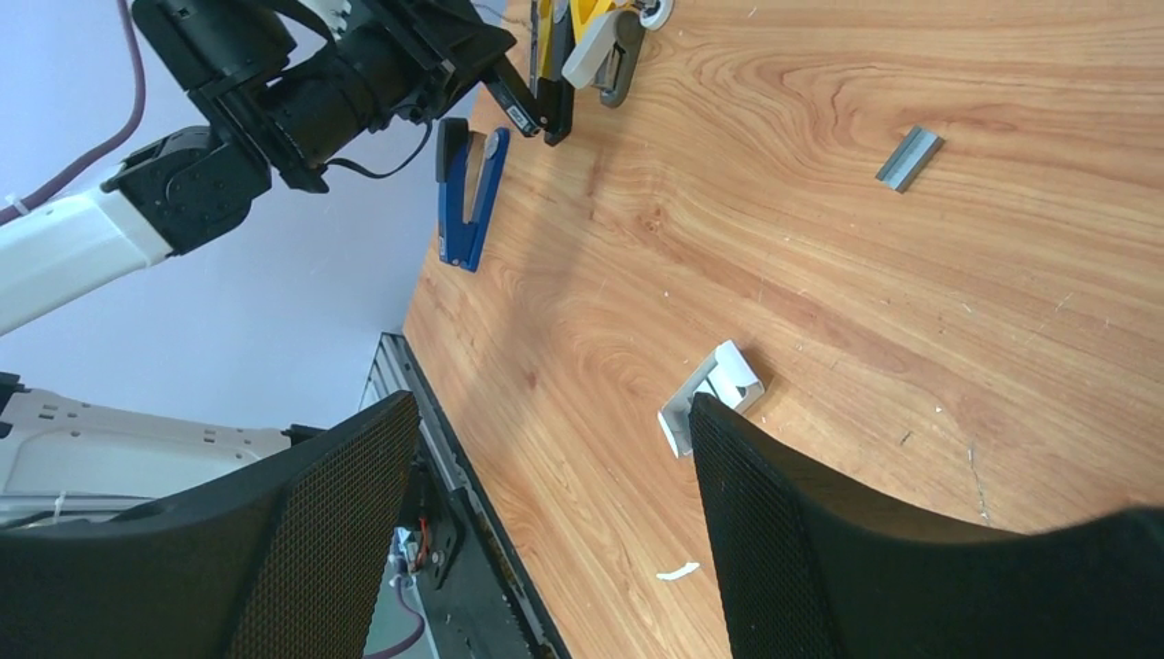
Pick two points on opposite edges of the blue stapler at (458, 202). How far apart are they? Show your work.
Physical size ≈ 13.7 cm
Edge pixels: (445, 262), (474, 132)
Size in pixels = sqrt((474 - 445)^2 + (262 - 132)^2) = 133 px
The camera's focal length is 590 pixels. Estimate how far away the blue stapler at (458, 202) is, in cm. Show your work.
Depth = focal length * physical size / size in pixels = 590 * 13.7 / 133 = 60.8 cm
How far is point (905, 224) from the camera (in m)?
0.251
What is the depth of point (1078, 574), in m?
0.038
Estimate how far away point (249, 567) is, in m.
0.071
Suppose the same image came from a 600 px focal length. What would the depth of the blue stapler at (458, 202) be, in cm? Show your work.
Depth = focal length * physical size / size in pixels = 600 * 13.7 / 133 = 61.8 cm
